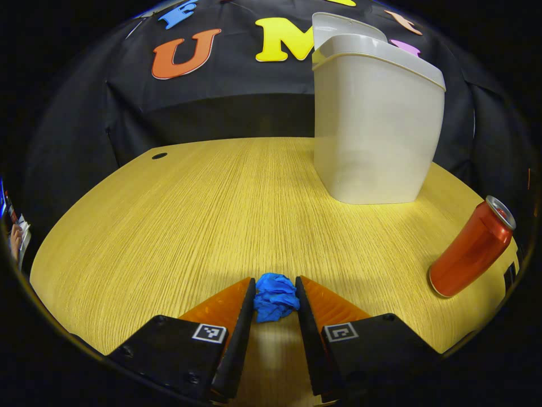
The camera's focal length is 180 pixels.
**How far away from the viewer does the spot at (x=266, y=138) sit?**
The z-distance from the camera to the spot at (x=266, y=138) is 551 mm.

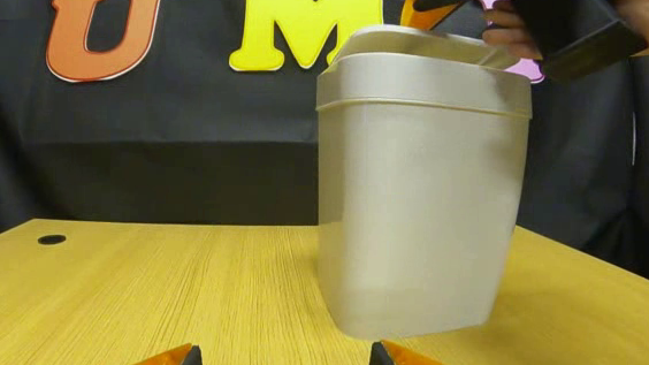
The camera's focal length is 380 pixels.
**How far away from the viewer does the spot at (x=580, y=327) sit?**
The z-distance from the camera to the spot at (x=580, y=327) is 303 mm.

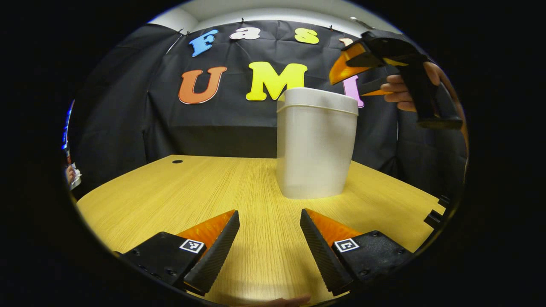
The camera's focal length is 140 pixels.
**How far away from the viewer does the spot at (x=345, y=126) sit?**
The z-distance from the camera to the spot at (x=345, y=126) is 257 mm.

